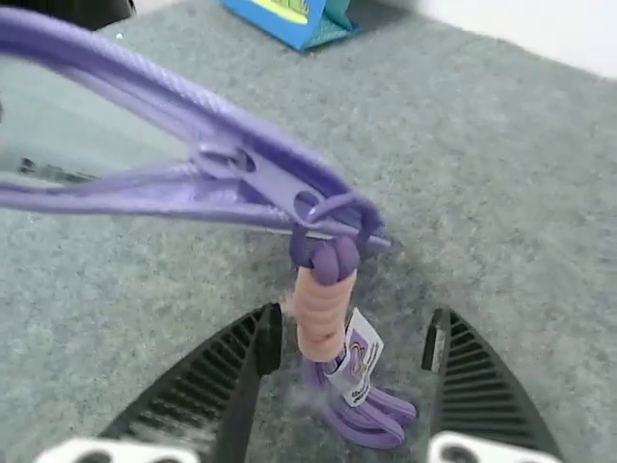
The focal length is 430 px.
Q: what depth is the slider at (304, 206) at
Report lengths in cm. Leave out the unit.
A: 12.3
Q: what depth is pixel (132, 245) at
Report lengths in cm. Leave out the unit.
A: 29.3
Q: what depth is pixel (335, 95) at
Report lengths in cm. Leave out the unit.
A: 39.6
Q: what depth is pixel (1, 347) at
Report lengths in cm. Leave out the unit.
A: 24.8
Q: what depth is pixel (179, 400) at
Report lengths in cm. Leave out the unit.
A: 8.5
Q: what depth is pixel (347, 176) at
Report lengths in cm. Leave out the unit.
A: 32.5
